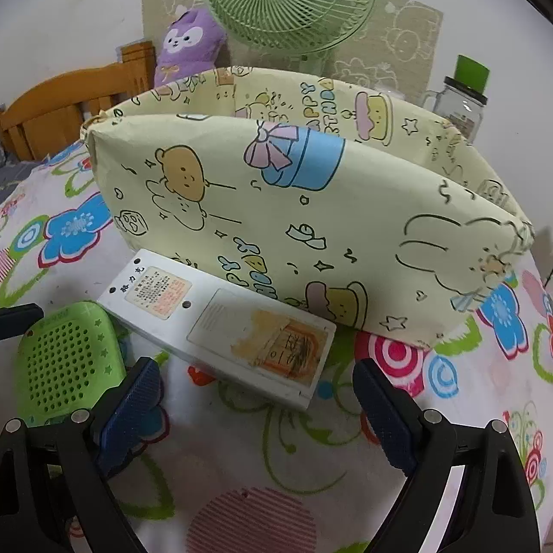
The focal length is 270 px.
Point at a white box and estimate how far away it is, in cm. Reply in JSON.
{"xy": [223, 320], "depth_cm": 12.0}
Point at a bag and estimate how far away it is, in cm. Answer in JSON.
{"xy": [300, 201], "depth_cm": 8.1}
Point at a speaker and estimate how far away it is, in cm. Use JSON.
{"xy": [69, 368], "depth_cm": 10.2}
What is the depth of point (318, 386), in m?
0.122
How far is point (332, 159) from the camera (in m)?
0.066
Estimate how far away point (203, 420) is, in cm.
11.1
